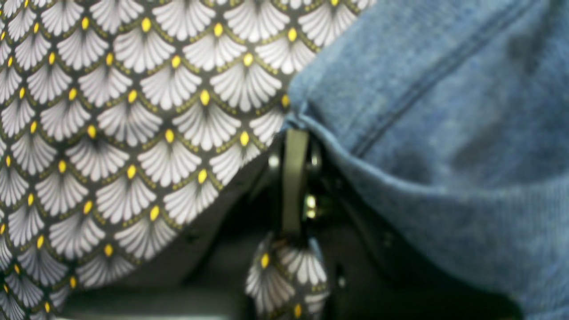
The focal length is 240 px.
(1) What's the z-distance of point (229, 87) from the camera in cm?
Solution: about 12.0 cm
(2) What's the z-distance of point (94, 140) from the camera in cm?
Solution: about 12.5 cm
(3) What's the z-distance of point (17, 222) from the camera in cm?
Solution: about 12.9 cm
